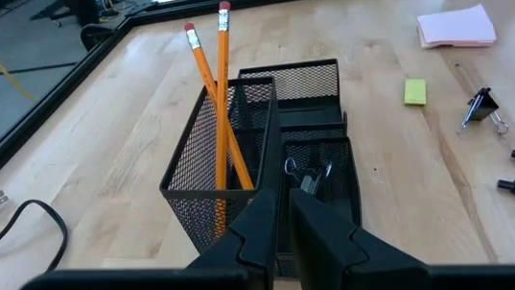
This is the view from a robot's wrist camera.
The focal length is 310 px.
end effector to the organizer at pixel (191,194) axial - 4.7 cm
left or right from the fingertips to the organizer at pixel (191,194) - left
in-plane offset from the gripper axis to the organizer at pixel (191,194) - left by 4.1 cm and down by 2.4 cm
